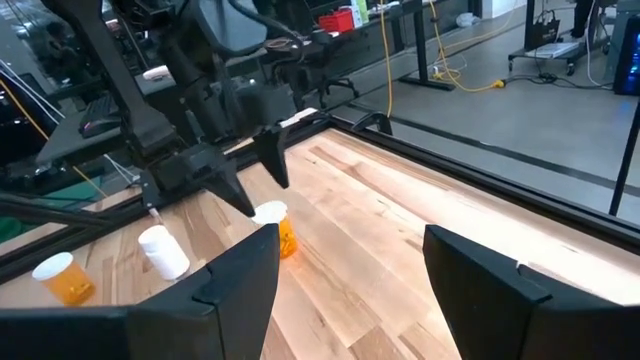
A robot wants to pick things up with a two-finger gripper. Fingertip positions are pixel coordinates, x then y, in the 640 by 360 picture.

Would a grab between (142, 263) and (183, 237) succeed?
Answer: Yes

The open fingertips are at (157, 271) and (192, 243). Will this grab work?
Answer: No

